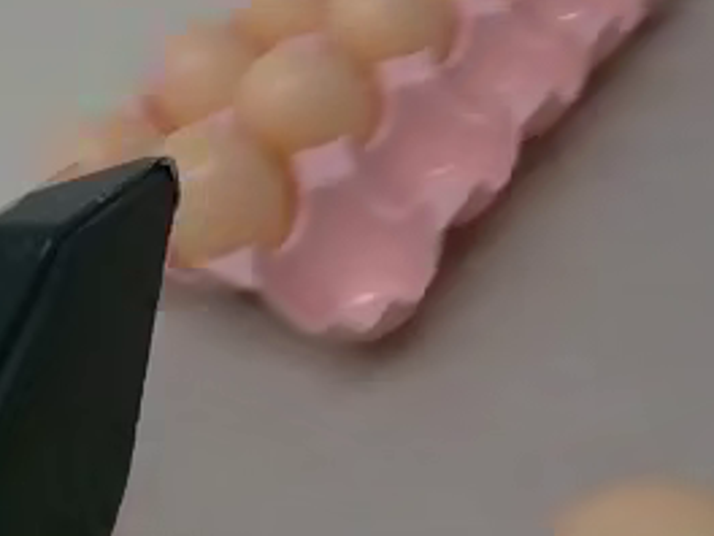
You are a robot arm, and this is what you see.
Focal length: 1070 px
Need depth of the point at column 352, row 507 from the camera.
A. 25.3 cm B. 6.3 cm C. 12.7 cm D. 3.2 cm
A
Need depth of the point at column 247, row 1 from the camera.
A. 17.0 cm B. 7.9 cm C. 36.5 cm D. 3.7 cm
C
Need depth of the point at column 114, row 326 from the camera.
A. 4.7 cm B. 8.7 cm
B
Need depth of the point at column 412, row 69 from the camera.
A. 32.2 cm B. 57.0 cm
A
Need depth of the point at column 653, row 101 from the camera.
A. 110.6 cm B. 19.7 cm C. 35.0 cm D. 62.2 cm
C
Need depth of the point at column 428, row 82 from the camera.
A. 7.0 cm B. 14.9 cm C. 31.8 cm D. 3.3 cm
C
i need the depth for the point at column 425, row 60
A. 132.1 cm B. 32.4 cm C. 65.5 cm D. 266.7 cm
B
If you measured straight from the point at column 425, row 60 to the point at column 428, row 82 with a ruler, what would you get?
1.0 cm
